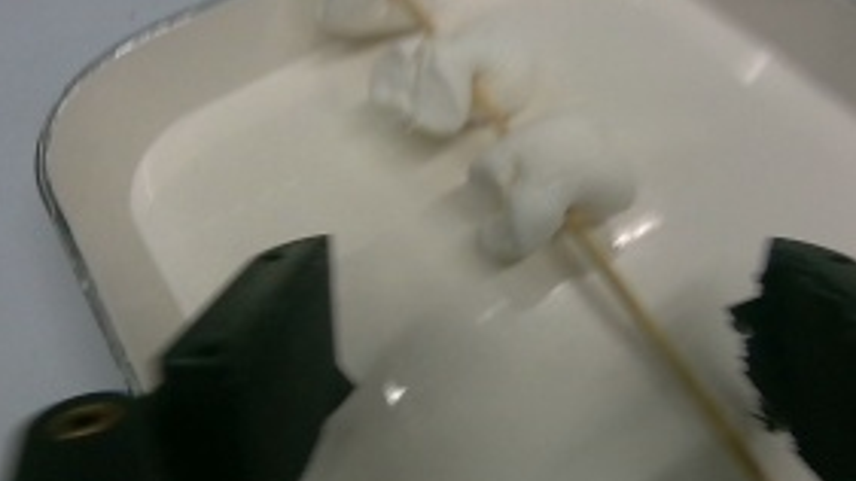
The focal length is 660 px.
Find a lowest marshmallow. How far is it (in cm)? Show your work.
Position in the image: (552, 172)
Opposite edges: (517, 128), (563, 225)
Apparent size = sqrt((563 - 517)^2 + (225 - 128)^2) = 107 px
Physical size: about 1.9 cm
Depth = focal length * physical size / apparent size = 660 * 1.9 / 107 = 11.7 cm
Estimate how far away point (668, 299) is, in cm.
11.7
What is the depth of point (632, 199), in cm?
12.3
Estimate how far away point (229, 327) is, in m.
0.067
